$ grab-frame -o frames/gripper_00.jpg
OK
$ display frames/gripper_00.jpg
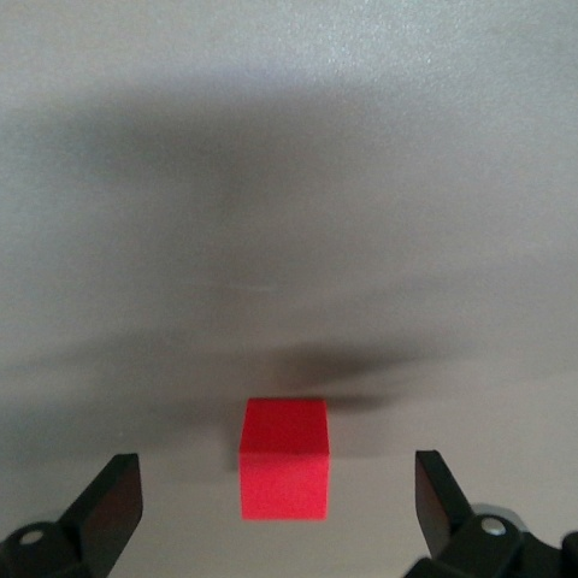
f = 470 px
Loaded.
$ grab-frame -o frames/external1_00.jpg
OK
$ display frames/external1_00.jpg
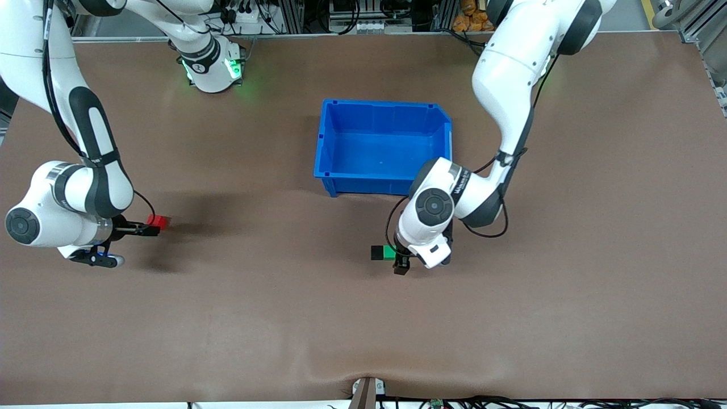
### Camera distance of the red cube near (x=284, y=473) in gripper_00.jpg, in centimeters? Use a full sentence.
Relative to the camera, the red cube near (x=284, y=473) in gripper_00.jpg sits at a depth of 17.9 centimetres.

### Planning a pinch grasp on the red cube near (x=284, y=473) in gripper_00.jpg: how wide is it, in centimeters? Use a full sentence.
Edge to edge, the red cube near (x=284, y=473) in gripper_00.jpg spans 3.4 centimetres.

